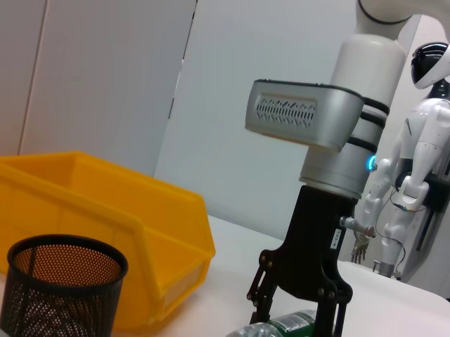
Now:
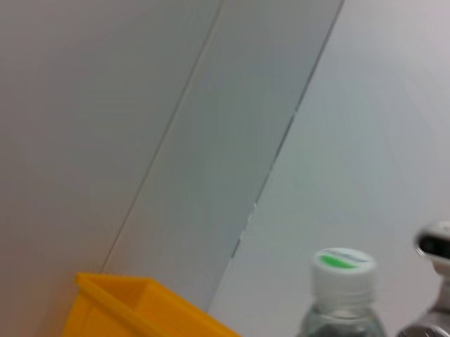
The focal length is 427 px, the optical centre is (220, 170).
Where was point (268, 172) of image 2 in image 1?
[194, 23]
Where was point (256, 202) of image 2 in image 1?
[185, 60]
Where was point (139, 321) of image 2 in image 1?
[65, 195]
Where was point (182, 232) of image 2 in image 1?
[106, 101]
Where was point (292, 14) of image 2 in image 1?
out of view
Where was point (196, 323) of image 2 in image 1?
[134, 188]
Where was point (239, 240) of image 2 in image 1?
[174, 103]
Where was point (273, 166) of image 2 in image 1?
[198, 15]
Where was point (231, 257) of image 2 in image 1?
[169, 121]
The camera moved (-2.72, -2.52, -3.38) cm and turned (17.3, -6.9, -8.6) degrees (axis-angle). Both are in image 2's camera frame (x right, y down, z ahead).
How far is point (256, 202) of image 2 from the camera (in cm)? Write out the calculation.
In image 1: (185, 60)
Lens distortion: small
Without the rotation = (185, 60) rotated by (-17.3, 6.9, 8.6) degrees = (244, 191)
Disparity in x = 244 − 256 = -12 px
Pixels from centre = 244 − 220 = 24 px
Depth = (focal length × move right − pixels from centre × move ahead) ÷ disparity = (427 × (-2.72) − 24 × (-3.38)) ÷ (-12) = (-1161.44 − (-81.12)) ÷ (-12) = -1080.32 ÷ (-12) = 90.0 cm
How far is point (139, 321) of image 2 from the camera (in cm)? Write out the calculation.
In image 1: (65, 195)
Lens distortion: small
Without the rotation = (65, 195) rotated by (-17.3, 6.9, 8.6) degrees = (102, 306)
Disparity in x = 102 − 139 = -37 px
Pixels from centre = 102 − 220 = -118 px
Depth = (focal length × move right − pixels from centre × move ahead) ÷ disparity = (427 × (-2.72) − (-118) × (-3.38)) ÷ (-37) = (-1161.44 − 398.84) ÷ (-37) = -1560.28 ÷ (-37) = 42.2 cm
